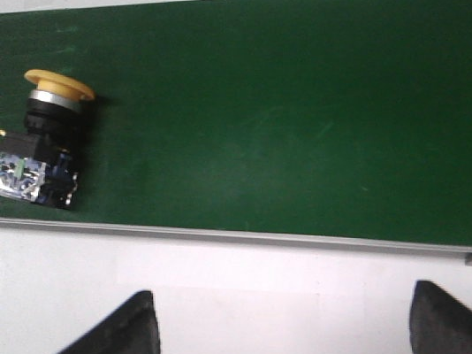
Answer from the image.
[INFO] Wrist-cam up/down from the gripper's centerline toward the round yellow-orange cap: up
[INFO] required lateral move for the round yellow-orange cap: left
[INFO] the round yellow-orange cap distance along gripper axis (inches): 6.7
